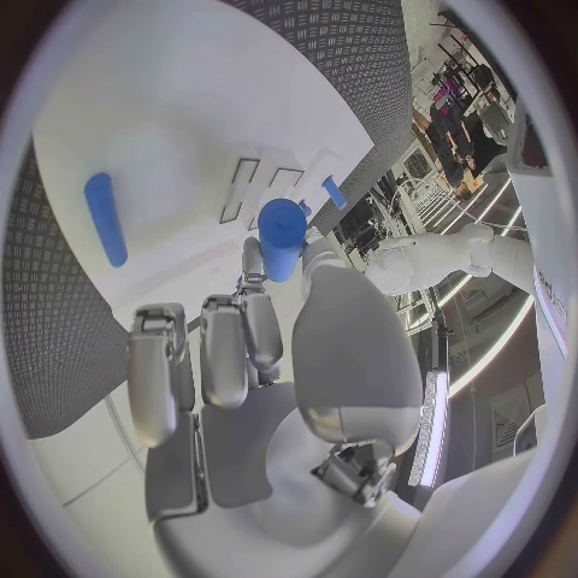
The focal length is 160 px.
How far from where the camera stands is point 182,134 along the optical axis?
0.208ft

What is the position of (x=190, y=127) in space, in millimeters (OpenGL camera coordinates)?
(-51, 71, -64)

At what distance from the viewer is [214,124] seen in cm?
7.2

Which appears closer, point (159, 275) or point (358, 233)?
point (159, 275)

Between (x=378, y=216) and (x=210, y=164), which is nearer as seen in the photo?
(x=210, y=164)

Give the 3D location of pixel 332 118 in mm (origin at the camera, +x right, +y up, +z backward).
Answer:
(50, 136, -124)

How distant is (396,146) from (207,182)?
48.2 centimetres

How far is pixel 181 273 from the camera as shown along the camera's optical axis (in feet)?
0.544

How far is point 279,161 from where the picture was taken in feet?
0.448

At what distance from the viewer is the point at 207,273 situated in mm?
216

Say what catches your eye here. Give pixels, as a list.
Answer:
- cylinder [284, 239]

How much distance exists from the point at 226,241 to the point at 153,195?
0.365ft

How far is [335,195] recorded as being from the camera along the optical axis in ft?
0.744

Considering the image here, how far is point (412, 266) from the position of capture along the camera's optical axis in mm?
306

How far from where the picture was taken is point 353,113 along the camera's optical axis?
13.3 centimetres

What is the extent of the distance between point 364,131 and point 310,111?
0.135 m

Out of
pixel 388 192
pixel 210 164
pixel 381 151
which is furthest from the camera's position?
pixel 388 192

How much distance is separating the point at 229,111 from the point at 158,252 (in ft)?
0.352
